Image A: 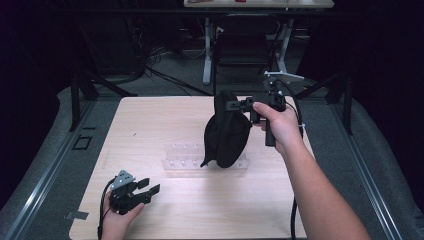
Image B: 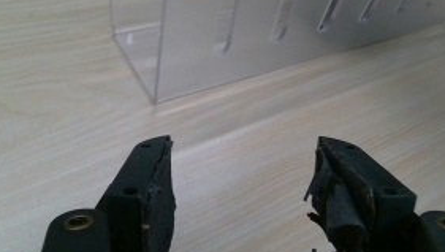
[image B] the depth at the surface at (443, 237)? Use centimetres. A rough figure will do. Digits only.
6
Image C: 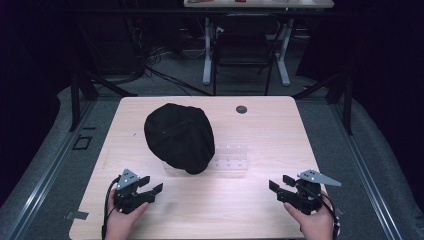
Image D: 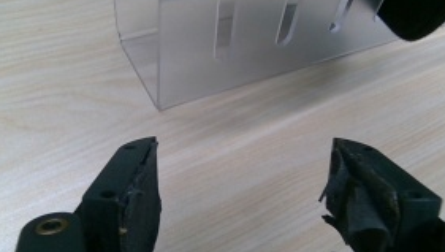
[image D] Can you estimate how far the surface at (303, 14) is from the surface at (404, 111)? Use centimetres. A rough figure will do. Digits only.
10
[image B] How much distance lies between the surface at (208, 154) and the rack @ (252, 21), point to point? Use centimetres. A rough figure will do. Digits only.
7
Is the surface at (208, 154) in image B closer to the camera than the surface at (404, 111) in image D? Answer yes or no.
Yes
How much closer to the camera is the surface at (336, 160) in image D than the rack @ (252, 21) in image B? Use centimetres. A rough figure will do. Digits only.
8
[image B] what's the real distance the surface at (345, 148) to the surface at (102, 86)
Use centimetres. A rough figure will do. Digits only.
14
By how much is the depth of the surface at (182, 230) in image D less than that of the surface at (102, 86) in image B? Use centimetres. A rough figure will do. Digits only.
4
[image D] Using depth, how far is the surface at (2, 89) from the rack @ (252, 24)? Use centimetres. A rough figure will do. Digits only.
14
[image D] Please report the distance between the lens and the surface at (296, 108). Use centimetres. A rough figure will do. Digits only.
21
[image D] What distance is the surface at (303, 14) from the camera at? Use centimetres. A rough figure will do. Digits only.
19
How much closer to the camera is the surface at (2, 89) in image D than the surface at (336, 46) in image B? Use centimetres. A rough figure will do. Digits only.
7
